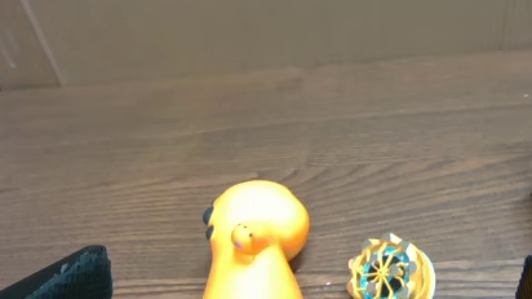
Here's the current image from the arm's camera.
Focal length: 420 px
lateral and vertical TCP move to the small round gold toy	4.4cm to the right, 12.3cm down
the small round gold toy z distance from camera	24.6cm
